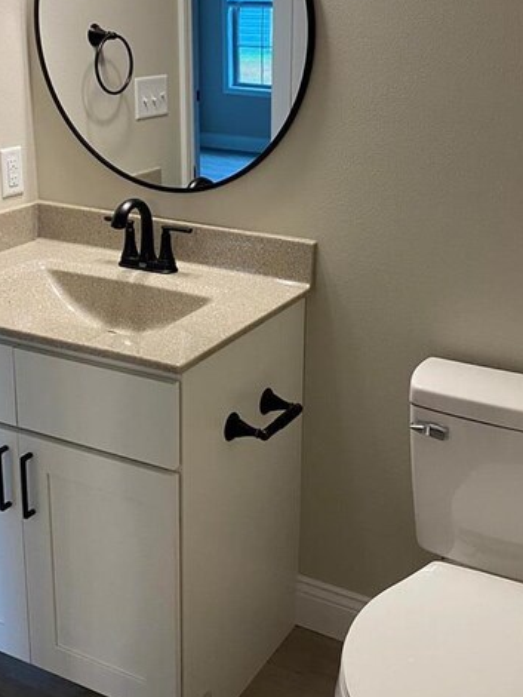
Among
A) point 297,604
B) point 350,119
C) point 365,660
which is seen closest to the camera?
point 365,660

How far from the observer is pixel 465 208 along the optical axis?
6.26 feet

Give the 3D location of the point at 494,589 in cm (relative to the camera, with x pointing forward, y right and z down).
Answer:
(182, 43, 44)

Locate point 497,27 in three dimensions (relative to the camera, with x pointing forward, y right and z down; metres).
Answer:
(1.76, 0.45, -0.61)

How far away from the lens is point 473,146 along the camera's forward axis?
1.86 meters

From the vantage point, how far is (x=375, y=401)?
215cm

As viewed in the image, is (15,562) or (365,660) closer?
(365,660)

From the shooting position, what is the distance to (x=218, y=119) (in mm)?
2102

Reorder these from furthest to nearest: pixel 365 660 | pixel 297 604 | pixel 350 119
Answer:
1. pixel 297 604
2. pixel 350 119
3. pixel 365 660

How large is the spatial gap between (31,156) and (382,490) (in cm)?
118

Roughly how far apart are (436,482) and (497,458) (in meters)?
0.14

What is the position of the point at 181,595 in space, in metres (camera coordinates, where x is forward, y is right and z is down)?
(1.85, -0.15, 0.46)

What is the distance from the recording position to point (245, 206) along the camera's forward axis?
215cm

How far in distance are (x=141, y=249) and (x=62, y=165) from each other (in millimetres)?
333

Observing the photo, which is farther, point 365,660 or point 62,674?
point 62,674

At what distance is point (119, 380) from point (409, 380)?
0.67m

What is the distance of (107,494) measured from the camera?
186cm

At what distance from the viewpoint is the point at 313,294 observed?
7.02ft

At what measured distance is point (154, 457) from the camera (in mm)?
1772

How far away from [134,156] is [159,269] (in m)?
0.29

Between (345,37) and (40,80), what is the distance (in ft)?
2.65

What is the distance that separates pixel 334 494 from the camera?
2276mm
